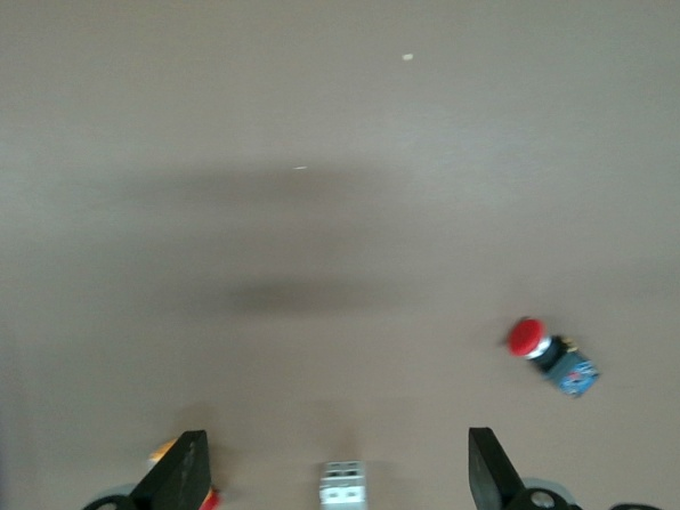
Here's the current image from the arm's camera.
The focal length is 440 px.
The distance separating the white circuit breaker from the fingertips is 28.4 centimetres.
